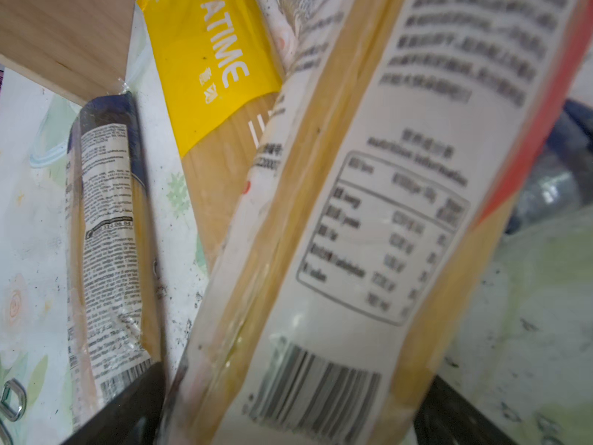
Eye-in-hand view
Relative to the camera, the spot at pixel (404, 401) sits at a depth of 60 mm.
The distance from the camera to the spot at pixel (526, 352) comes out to 92 mm.
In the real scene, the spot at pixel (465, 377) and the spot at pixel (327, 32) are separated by 125 mm, point to point.
